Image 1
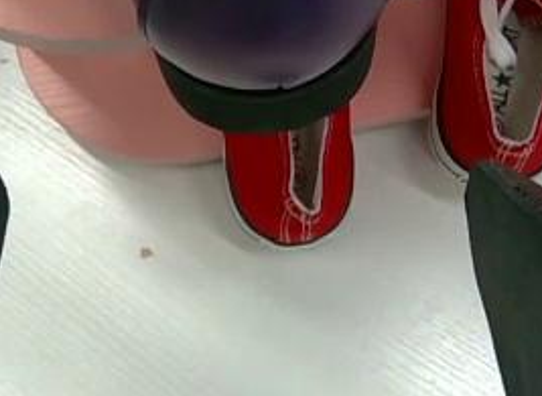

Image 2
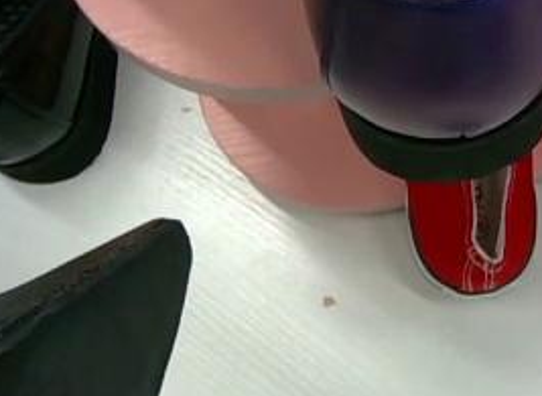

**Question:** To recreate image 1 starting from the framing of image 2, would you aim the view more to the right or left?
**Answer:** Right

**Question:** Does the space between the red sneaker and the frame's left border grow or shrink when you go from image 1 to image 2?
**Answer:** Grow

